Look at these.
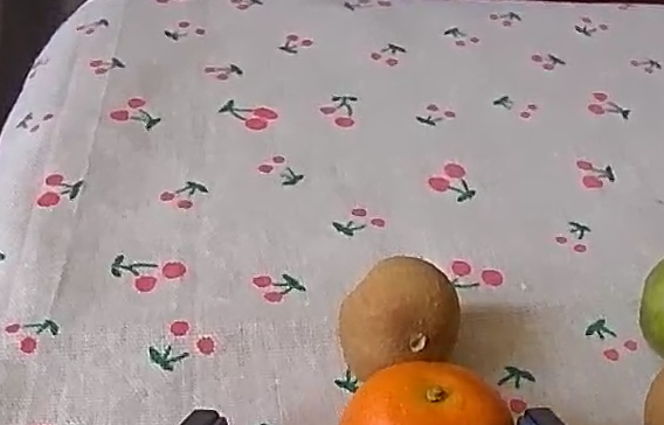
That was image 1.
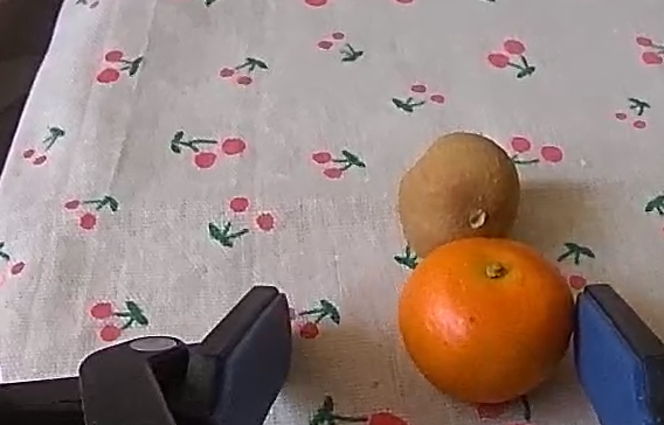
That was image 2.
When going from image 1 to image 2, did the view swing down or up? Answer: down
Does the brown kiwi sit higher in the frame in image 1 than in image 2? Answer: no
